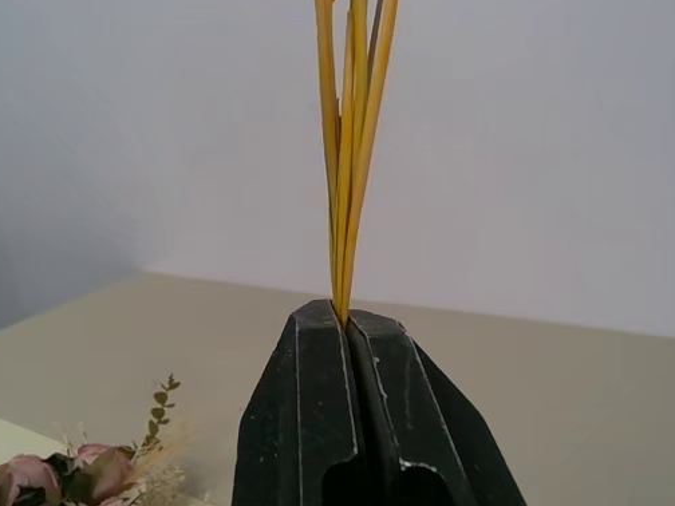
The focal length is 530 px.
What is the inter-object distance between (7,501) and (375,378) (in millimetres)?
301

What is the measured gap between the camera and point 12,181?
3.112ft

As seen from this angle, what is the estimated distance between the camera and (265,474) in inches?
2.32

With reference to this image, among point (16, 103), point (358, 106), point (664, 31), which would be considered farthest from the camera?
point (16, 103)

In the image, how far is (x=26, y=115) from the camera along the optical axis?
0.887 metres

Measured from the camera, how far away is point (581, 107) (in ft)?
1.778

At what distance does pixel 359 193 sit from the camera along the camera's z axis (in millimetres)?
86

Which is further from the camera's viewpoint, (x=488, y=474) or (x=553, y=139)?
(x=553, y=139)

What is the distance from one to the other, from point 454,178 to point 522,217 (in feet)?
0.280

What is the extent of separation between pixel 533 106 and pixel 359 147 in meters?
0.531

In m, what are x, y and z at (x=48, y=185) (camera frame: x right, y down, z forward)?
(-0.516, -0.122, 0.905)

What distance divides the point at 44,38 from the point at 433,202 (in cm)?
67.9

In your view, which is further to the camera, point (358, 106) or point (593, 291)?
point (593, 291)

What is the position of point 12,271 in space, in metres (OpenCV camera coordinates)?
(-0.661, 0.036, 1.018)

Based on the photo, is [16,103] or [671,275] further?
[16,103]

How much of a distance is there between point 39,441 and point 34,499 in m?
0.209

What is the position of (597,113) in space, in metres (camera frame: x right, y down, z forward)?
(0.253, -0.136, 0.537)

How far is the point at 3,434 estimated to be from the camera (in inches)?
18.24

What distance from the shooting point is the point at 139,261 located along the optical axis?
0.860m

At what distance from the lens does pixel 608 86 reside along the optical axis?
1.734ft

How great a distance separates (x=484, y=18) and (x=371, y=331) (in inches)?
22.08

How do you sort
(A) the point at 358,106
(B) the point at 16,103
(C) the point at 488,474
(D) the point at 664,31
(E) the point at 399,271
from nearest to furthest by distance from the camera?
(C) the point at 488,474 < (A) the point at 358,106 < (D) the point at 664,31 < (E) the point at 399,271 < (B) the point at 16,103

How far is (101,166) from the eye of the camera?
2.766 ft
